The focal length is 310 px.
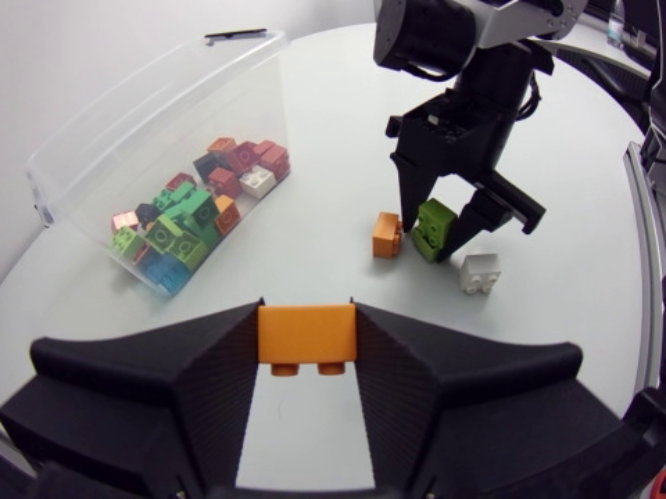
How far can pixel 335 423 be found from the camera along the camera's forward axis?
22.0 cm

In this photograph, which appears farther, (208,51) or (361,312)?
(208,51)

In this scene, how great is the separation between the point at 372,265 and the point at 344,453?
0.173 meters

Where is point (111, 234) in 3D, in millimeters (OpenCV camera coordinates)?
(-176, -9, 207)

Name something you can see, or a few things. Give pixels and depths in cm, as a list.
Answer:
- orange brick [307,341]: 9.6 cm
- white brick [482,272]: 24.6 cm

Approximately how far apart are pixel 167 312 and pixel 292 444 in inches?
7.28

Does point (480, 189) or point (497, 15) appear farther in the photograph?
point (480, 189)

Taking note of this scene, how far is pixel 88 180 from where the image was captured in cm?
15.9

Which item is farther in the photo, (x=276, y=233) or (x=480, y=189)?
(x=276, y=233)

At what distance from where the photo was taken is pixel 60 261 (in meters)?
0.358

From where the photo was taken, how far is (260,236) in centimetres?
33.9

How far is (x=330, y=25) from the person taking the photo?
93.9 cm

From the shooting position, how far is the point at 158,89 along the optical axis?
12.57 inches

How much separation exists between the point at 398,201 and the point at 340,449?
25.7 centimetres

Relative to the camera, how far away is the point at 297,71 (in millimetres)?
601

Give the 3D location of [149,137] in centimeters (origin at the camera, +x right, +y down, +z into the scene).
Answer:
(-13.1, -7.9, 18.7)

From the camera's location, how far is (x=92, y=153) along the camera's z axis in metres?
0.276

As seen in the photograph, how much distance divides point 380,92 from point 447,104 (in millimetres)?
338
